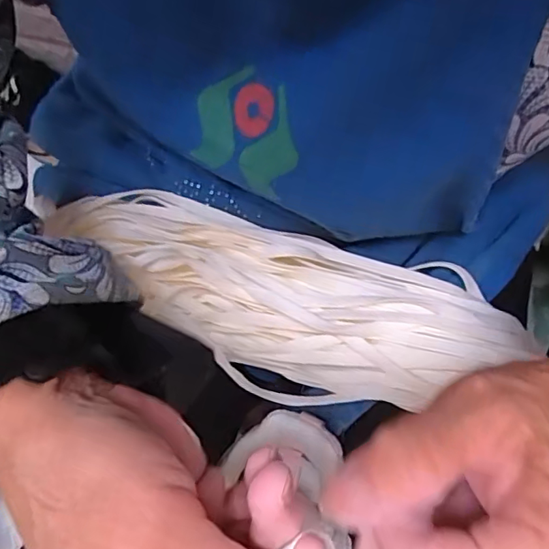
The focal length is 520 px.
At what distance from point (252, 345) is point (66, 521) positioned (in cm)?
19.1

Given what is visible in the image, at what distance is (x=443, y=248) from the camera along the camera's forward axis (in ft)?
1.074

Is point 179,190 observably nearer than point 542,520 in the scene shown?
No

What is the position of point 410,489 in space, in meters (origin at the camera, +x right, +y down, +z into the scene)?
(0.035, 0.055, 0.130)

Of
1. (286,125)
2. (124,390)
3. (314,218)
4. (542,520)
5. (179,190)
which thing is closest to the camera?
(542,520)

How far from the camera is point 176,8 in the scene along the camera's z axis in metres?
0.241

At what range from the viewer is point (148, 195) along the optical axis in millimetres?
336

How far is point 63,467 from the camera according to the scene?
0.146 metres

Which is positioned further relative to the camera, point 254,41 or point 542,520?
point 254,41

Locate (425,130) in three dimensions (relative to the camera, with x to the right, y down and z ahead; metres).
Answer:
(0.066, -0.063, 0.229)

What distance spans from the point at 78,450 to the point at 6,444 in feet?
0.079

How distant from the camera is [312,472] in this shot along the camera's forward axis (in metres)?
0.325

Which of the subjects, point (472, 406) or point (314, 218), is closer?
point (472, 406)

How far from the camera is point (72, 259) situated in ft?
0.705

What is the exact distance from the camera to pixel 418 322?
0.300 meters

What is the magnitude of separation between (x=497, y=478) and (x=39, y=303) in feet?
0.523

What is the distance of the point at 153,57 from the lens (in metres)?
0.273

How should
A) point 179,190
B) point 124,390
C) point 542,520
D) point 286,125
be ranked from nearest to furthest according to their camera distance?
point 542,520 → point 124,390 → point 286,125 → point 179,190

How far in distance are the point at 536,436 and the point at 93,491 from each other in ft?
0.399

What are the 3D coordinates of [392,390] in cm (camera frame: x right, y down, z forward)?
(6.9, 6.8, 30.1)

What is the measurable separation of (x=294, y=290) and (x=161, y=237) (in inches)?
3.44

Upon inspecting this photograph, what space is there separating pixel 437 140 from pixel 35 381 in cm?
18.5

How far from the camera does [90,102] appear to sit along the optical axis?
15.44 inches
